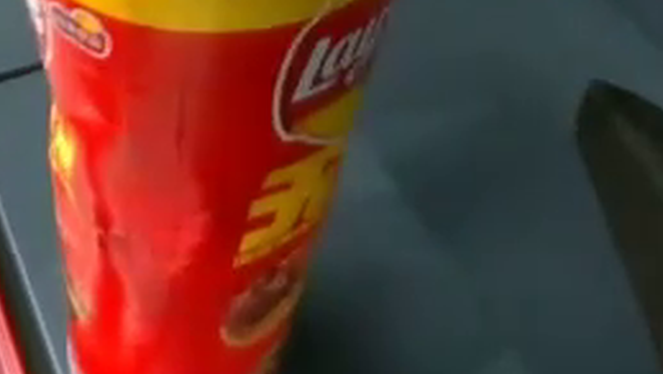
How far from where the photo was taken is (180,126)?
0.127 metres

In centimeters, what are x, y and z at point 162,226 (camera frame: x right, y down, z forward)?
(-3.1, 0.7, 14.9)

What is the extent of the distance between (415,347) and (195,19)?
192mm

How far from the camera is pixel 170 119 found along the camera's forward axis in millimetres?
125

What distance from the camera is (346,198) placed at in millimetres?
309

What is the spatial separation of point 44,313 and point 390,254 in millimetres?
119

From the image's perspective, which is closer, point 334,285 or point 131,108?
point 131,108

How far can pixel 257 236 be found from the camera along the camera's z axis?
15.8cm

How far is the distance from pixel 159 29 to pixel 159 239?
5.3cm

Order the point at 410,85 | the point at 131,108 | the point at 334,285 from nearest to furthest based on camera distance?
the point at 131,108
the point at 334,285
the point at 410,85

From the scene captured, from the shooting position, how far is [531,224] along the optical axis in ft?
1.042

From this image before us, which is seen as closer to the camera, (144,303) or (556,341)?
(144,303)

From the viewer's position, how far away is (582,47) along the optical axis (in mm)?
382

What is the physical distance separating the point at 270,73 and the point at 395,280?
0.596 feet

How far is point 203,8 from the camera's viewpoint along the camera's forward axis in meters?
0.107

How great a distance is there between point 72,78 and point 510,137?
0.242m

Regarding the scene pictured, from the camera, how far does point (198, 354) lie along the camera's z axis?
0.632 ft

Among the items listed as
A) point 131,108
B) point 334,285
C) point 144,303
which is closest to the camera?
point 131,108

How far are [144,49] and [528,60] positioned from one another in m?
0.279

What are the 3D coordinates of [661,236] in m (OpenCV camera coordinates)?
(0.038, 0.006, 0.106)

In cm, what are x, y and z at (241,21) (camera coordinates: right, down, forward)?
(-1.2, -2.2, 11.0)

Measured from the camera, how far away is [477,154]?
33.3 cm
